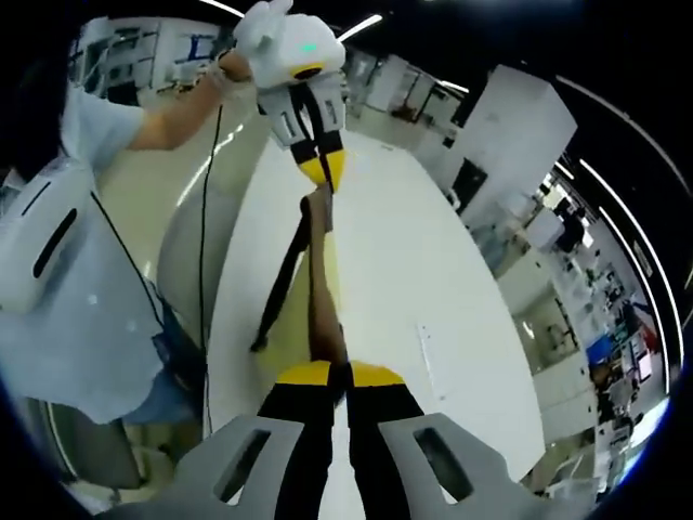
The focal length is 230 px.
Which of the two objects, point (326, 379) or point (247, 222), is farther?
point (247, 222)

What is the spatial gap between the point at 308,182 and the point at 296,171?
100 mm

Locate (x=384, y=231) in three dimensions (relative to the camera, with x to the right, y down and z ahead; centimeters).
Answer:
(17.7, -12.3, 92.1)

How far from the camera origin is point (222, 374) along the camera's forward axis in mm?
408

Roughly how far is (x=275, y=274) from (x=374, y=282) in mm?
306

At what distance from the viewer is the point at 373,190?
3.659 ft

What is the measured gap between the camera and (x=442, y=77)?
4171mm

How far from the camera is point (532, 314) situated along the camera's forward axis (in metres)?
2.206

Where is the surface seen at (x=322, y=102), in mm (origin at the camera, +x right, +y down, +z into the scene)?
(-19, -155, 184)

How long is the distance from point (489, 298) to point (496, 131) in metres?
2.566

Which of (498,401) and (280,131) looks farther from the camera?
(498,401)

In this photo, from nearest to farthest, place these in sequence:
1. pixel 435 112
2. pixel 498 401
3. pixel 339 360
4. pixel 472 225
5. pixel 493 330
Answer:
pixel 339 360 → pixel 498 401 → pixel 493 330 → pixel 472 225 → pixel 435 112

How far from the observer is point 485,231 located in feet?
8.120

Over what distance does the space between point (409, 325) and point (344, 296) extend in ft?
0.720

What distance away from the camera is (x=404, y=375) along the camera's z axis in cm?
54.5

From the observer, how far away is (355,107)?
5.158 m

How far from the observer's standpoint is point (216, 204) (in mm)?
695
